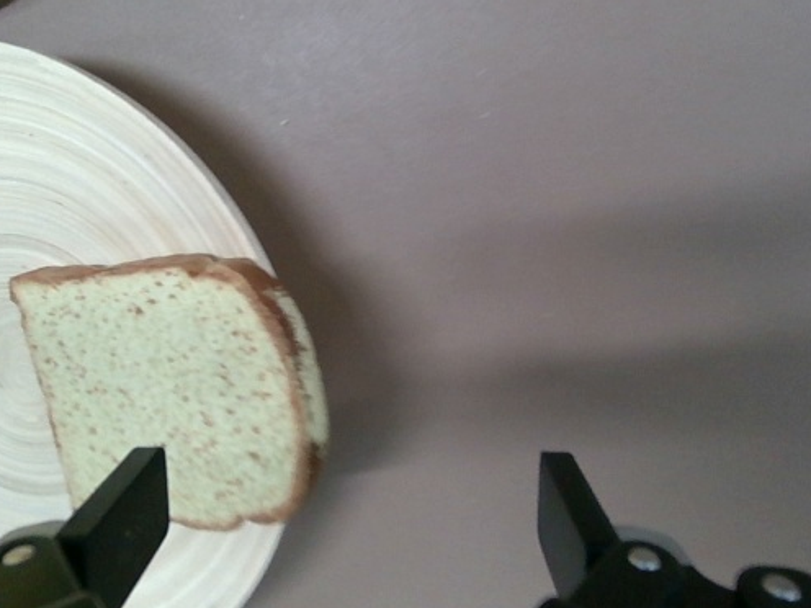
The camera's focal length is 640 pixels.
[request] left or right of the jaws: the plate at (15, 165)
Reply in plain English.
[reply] The plate? left.
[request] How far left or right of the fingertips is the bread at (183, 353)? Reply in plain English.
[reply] About 0.070 metres left.
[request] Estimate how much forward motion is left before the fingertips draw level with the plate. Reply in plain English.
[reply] 0.119 metres in the pointing direction.
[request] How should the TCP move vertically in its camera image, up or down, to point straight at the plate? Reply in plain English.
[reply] Nudge it up.
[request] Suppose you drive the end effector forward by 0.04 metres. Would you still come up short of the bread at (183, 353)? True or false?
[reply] True.
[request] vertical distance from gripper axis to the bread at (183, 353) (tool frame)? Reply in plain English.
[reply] Jog 0.006 metres up.
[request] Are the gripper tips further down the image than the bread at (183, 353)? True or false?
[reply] True.
